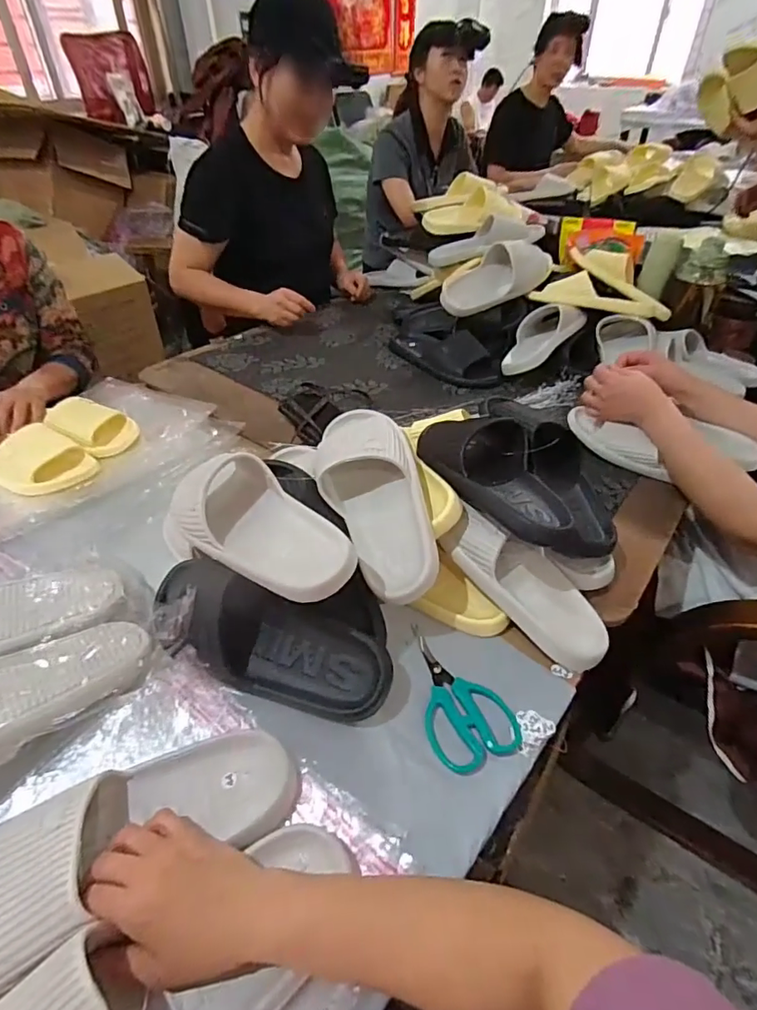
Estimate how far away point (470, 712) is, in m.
0.504
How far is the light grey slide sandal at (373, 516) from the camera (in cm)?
57.9
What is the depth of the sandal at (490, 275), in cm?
107.0
